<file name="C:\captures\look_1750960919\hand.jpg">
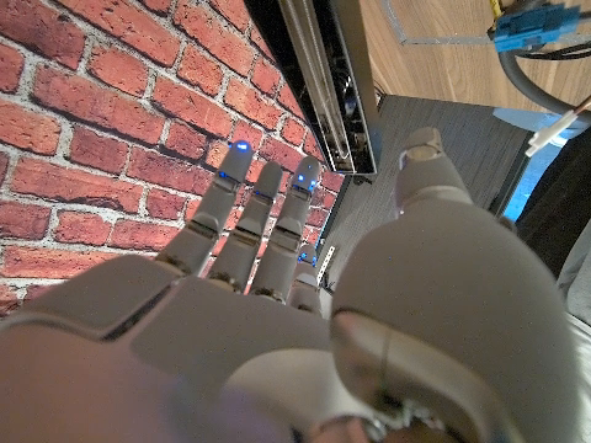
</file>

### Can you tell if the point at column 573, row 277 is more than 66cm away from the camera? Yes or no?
yes

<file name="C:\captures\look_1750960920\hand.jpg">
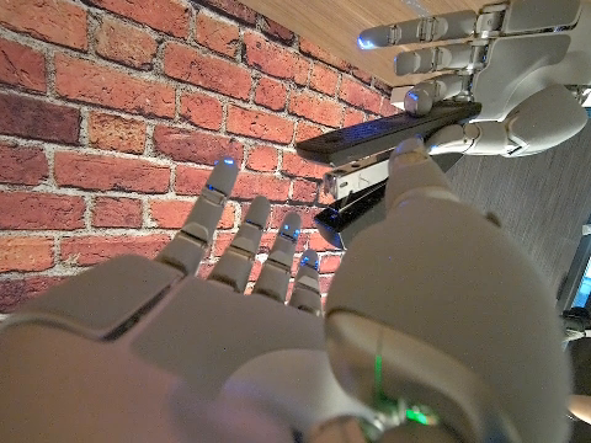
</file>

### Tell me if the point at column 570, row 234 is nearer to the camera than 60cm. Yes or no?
no

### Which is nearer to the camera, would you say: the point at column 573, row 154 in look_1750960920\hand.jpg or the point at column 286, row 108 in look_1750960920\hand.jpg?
the point at column 286, row 108 in look_1750960920\hand.jpg

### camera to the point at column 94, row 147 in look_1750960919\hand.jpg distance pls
about 47.1cm

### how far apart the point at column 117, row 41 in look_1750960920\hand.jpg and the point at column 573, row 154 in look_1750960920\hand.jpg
about 194.6cm

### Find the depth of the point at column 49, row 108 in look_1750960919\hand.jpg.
about 41.8cm

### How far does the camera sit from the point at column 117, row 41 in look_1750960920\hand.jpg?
about 46.1cm

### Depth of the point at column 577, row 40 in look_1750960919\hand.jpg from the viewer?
about 40.2cm

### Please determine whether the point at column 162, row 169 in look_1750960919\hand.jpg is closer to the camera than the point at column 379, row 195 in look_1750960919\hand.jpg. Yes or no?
yes

